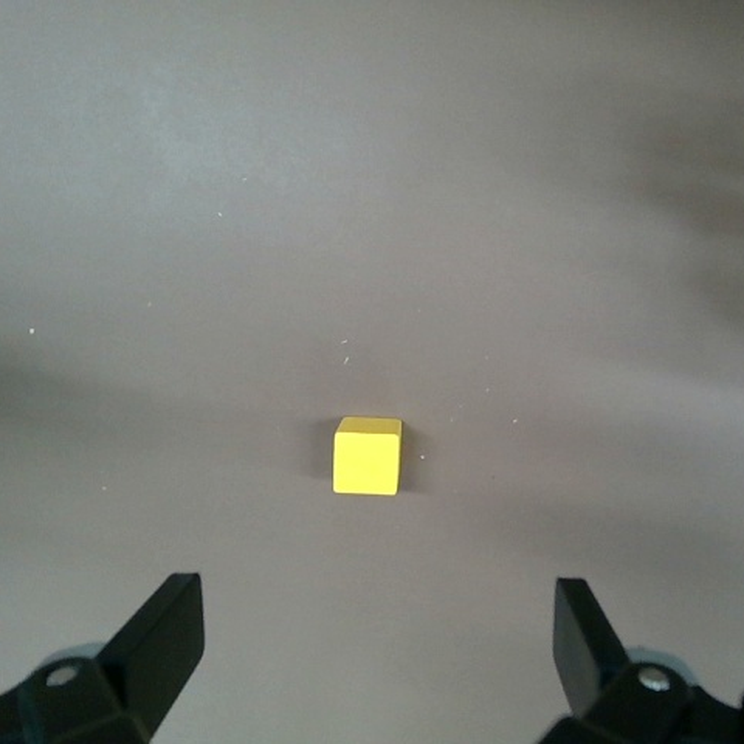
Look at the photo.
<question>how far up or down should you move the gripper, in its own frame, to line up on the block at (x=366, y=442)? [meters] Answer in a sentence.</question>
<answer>The up/down move of the end effector in its own frame that lines it up with the block at (x=366, y=442) is 0.027 m down.</answer>
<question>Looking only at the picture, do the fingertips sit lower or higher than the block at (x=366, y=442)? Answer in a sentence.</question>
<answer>In the picture, the fingertips appear lower than the block at (x=366, y=442).</answer>
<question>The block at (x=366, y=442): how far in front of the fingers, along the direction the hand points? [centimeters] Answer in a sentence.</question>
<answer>Depth-wise, along the approach, the block at (x=366, y=442) lies in front of the fingers by 29.5 cm.</answer>
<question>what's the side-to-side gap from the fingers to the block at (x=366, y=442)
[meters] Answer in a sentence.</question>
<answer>The side-to-side move that centers the gripper on the block at (x=366, y=442) is 0.030 m left.</answer>
